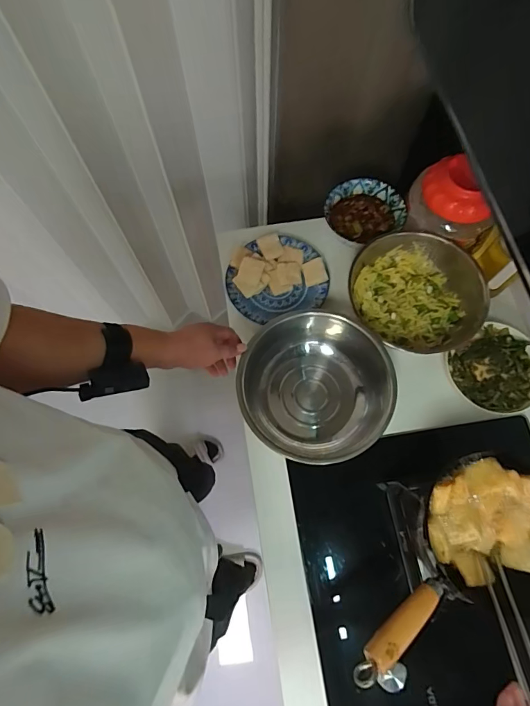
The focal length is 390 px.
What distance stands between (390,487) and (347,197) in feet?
1.903

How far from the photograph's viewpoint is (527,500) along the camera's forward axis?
1.823 ft

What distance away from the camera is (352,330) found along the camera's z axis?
687 mm

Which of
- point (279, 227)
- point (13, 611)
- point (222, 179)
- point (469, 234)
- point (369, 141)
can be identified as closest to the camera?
point (13, 611)

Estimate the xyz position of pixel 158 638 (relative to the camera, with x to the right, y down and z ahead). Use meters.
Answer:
(-0.093, 0.251, 0.346)

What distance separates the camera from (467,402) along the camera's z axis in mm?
706

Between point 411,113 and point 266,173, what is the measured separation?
424 mm

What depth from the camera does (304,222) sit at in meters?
0.874

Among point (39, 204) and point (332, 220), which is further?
point (39, 204)

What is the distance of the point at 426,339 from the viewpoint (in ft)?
2.512

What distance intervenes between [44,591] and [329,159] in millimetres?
1199

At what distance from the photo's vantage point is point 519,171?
0.484 m

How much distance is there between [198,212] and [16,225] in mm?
495

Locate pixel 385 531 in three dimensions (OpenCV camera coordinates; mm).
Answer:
(206, 306, 675)

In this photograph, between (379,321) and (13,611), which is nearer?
(13,611)

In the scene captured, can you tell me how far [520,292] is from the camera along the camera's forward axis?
0.804 meters

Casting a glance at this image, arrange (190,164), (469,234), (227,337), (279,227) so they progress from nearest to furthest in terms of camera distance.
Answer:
(227,337)
(469,234)
(279,227)
(190,164)

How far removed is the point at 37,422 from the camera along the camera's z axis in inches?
12.29

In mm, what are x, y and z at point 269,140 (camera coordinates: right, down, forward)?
(13, -607, 1125)

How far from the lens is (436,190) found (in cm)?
73.8

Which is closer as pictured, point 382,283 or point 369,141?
point 382,283

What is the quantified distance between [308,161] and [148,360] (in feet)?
2.860

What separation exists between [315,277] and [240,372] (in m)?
0.277
